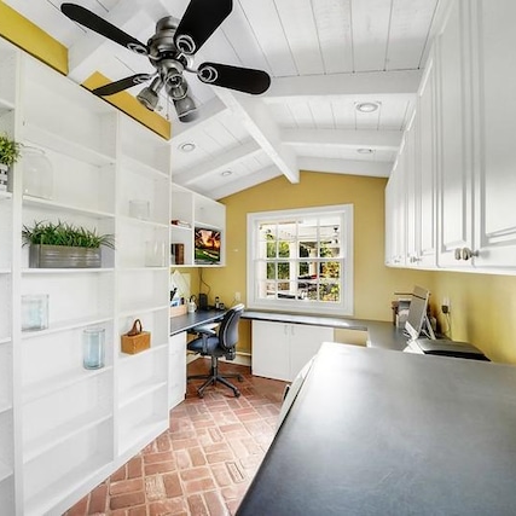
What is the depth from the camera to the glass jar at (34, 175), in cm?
175.3
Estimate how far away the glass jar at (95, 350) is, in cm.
208.4
